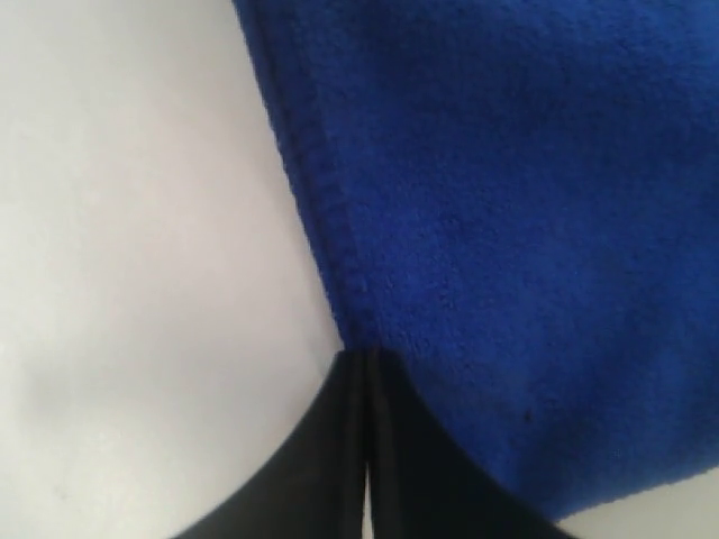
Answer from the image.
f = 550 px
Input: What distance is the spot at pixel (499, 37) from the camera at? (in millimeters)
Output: About 107 mm.
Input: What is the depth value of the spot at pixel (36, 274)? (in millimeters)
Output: About 110 mm.
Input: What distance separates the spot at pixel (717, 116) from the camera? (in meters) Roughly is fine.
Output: About 0.12 m.
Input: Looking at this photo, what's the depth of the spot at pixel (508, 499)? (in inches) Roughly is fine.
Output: About 3 in.
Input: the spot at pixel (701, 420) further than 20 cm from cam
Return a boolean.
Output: False
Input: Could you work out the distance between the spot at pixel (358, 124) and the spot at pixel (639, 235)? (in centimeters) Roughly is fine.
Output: About 7 cm.
